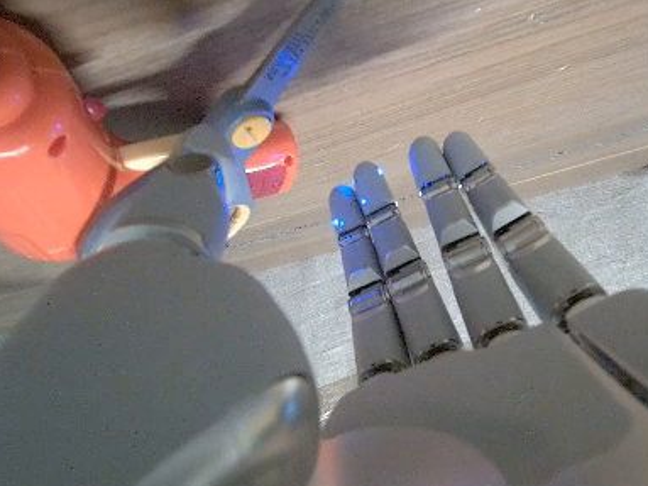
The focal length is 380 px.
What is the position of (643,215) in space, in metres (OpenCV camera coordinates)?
(0.579, -0.046, 0.594)

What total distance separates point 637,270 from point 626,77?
498 millimetres

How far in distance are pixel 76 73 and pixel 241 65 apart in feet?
0.202

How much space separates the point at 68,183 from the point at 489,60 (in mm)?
204

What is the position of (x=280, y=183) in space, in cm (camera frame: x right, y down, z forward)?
(-2.4, -3.2, 23.4)

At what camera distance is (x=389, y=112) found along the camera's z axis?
0.804 feet

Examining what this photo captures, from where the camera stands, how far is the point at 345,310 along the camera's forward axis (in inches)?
30.19

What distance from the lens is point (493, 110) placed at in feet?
0.882

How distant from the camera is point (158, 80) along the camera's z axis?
0.182 meters

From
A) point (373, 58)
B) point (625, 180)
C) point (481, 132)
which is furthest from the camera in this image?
point (625, 180)

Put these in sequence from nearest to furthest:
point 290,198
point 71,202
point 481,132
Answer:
1. point 71,202
2. point 481,132
3. point 290,198

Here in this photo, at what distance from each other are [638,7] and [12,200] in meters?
0.288

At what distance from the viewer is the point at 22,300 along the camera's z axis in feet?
1.942

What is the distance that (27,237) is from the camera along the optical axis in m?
0.172

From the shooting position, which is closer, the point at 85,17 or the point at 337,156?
the point at 85,17

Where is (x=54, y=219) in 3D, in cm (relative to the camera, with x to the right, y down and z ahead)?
(-9.8, -0.8, 16.2)

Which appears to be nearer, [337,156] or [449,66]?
[449,66]

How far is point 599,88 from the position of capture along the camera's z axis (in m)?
0.265

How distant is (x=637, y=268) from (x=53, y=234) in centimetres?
78.6

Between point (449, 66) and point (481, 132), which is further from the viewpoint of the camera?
point (481, 132)

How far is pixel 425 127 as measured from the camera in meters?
0.278

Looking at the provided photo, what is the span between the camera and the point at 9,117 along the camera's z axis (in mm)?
128

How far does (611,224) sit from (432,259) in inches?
13.16
